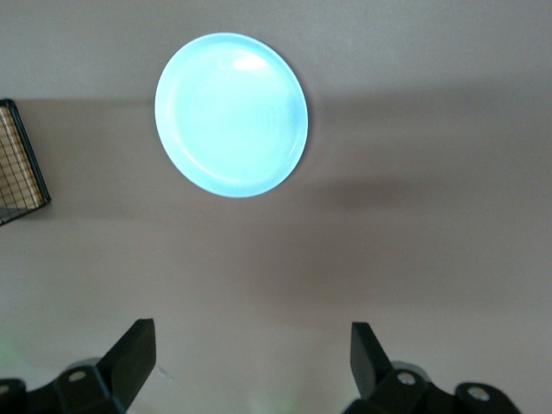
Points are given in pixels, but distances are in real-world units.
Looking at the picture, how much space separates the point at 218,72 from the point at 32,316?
62.0cm

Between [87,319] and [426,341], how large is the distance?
1.921ft

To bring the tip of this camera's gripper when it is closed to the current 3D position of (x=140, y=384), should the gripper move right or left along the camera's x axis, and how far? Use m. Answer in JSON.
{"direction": "left", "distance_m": 0.045}

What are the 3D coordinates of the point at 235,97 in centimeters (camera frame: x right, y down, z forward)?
(-5.0, -12.8, 38.6)

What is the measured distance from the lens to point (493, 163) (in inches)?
13.87

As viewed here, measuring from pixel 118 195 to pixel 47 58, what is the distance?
19.4 centimetres

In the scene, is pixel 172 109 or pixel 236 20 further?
pixel 172 109

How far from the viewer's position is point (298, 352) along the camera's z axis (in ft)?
1.74

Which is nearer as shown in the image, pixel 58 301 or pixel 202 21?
pixel 202 21

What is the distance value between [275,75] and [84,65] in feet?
0.81

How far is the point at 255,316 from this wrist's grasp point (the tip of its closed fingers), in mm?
371

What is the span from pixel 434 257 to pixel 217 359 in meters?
0.40

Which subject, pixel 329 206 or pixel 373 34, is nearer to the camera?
pixel 373 34

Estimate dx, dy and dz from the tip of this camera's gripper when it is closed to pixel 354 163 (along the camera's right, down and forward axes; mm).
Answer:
(100, -112, 223)

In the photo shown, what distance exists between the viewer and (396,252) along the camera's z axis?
42.0 cm

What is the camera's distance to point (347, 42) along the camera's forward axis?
33.8cm

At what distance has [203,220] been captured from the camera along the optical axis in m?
0.47

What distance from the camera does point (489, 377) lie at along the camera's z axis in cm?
46.5

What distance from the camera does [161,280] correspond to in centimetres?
53.3

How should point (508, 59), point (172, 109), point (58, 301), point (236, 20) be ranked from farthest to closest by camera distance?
point (58, 301), point (172, 109), point (236, 20), point (508, 59)

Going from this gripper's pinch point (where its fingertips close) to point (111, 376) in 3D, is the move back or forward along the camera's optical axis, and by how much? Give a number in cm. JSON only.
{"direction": "back", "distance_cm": 5.1}

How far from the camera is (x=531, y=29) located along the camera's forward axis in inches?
11.84

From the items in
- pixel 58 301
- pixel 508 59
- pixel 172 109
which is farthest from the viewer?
pixel 58 301

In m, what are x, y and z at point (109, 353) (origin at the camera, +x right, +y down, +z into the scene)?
(-0.061, 0.053, 0.120)

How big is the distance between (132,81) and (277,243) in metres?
0.28

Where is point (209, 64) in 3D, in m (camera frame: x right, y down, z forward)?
(-0.078, -0.163, 0.375)

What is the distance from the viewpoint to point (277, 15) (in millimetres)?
344
